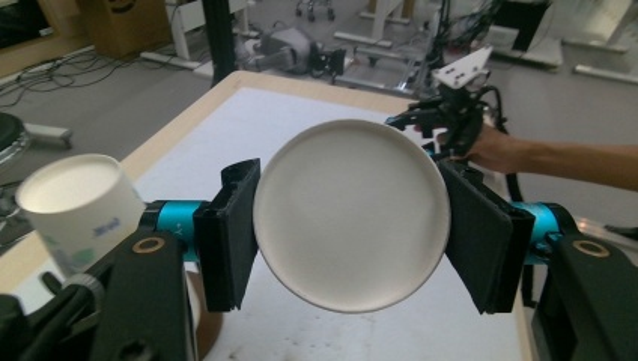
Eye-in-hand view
range to the point at column 298, row 119:
0.61 meters
depth to the point at column 98, row 227:
0.19 meters
the point at column 232, row 121 distance from lens:
0.59 meters
